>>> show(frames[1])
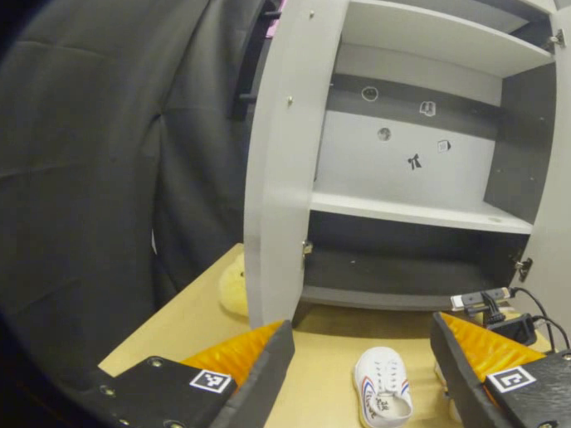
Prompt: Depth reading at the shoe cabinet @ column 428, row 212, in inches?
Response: ~17.2in

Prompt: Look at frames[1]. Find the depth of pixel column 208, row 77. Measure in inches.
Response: ~29.0in

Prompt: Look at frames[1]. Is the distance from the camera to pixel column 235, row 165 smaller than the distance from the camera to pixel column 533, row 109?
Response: no

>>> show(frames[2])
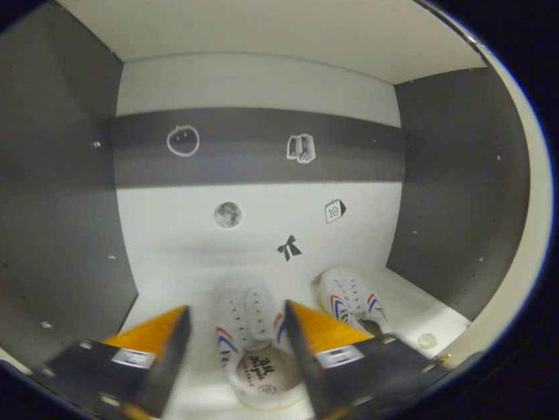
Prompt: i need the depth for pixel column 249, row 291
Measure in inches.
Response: ~12.2in

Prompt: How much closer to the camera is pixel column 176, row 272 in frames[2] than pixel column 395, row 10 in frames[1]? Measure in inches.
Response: 1.8in

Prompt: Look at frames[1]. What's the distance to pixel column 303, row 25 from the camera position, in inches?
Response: ~6.8in

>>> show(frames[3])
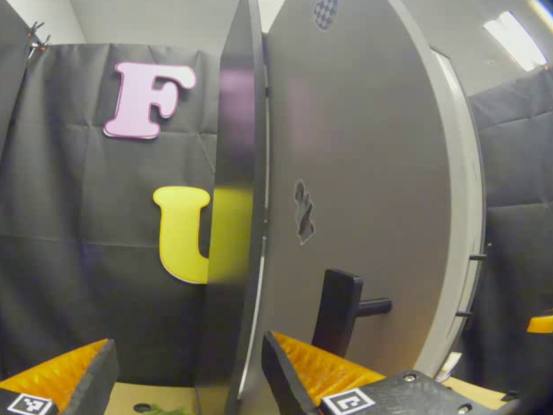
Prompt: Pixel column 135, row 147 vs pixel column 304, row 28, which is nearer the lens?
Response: pixel column 304, row 28

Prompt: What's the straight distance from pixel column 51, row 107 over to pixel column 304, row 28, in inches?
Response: ~32.8in

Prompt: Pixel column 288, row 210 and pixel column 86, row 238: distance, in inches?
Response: ~25.5in

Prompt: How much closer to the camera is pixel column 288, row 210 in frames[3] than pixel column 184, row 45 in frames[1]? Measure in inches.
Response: 15.0in

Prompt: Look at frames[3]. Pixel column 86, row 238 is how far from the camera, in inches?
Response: ~26.3in

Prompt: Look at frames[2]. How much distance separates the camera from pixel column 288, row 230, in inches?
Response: ~12.6in

